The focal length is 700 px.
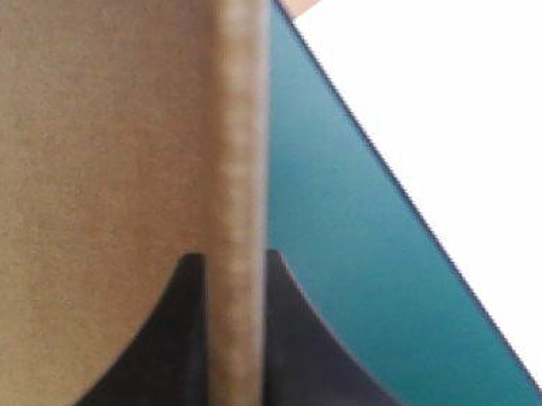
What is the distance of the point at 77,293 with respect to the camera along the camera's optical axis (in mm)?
173

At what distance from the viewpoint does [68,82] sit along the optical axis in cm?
15.7

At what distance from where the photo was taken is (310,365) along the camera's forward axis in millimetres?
86

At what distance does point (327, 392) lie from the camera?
0.266 ft

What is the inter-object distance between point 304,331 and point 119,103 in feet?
0.28

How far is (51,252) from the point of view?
0.17m

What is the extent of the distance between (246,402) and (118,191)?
87 mm

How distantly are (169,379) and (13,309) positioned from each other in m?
0.11

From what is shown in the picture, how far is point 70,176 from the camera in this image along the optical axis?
0.538 feet

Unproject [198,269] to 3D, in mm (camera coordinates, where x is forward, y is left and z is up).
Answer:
(111, 11, -10)

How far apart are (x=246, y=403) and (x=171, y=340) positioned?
1.2 cm

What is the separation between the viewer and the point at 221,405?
0.09 metres

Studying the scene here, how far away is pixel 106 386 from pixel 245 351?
0.02 metres

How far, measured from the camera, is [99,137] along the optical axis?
0.528 ft

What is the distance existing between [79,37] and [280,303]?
86 millimetres

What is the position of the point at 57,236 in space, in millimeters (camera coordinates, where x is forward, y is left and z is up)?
(169, 52, -8)

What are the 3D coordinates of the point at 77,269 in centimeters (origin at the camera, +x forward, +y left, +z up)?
(17.1, 4.7, -1.6)

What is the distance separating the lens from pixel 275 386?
8.2 cm
